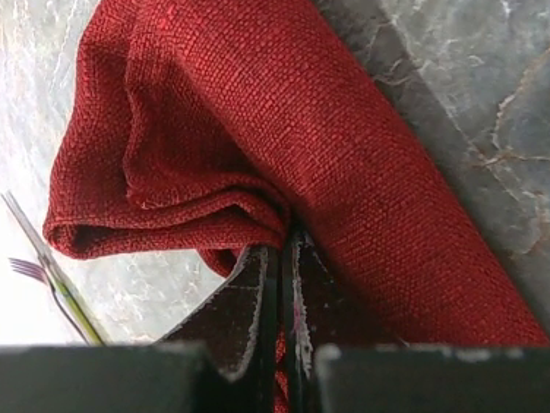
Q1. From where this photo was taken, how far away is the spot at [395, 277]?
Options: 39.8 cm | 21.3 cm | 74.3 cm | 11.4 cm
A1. 11.4 cm

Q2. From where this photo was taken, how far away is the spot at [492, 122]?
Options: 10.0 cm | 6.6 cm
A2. 10.0 cm

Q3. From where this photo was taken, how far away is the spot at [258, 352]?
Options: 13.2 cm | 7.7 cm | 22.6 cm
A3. 7.7 cm

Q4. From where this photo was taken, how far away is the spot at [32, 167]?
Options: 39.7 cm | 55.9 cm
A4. 39.7 cm

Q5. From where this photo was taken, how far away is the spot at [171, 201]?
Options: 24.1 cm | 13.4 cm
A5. 13.4 cm

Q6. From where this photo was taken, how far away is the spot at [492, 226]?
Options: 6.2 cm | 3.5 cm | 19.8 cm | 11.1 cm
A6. 11.1 cm

